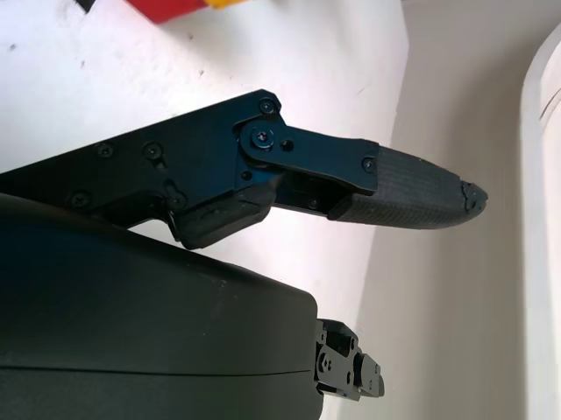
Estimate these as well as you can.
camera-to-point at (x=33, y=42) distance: 16.8 centimetres
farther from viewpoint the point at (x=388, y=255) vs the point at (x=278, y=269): the point at (x=388, y=255)
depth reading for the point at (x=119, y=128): 20.9 centimetres
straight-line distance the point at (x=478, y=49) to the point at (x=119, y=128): 94.0 centimetres
